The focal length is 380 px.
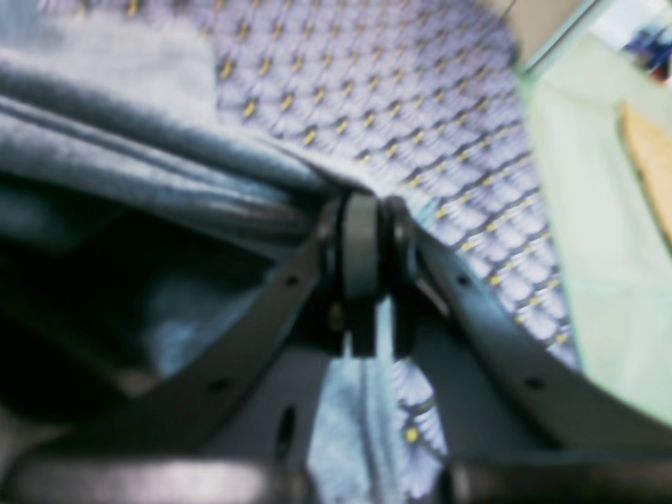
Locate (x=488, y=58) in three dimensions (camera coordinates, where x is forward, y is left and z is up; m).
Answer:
(0.361, -0.150, 0.190)

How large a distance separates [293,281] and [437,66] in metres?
0.304

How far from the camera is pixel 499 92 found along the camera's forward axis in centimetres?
33.8

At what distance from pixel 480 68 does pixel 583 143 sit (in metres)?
0.137

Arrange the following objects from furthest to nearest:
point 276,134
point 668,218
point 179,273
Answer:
point 668,218 → point 276,134 → point 179,273

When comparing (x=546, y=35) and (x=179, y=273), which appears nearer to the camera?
(x=179, y=273)

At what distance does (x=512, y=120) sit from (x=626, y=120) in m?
0.236

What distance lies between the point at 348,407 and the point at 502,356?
5.05 inches

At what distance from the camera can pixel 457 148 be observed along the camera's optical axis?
0.935 feet

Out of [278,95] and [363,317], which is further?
[278,95]

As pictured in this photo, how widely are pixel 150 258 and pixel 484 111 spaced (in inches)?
11.08

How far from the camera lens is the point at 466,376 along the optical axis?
68 mm

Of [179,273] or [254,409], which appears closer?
[254,409]

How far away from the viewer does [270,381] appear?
6.5 centimetres

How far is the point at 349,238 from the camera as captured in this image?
0.315 ft

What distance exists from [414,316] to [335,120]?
19.0 centimetres

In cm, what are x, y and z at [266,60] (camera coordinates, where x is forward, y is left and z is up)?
(25.3, 4.4, 12.3)

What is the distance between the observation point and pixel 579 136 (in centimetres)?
37.5

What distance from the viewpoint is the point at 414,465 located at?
0.176m

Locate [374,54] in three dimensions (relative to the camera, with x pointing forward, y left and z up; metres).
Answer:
(0.299, -0.030, 0.155)

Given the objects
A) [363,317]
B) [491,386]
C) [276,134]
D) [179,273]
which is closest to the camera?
[491,386]

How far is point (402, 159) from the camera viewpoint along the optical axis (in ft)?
0.848

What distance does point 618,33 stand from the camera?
54.2cm
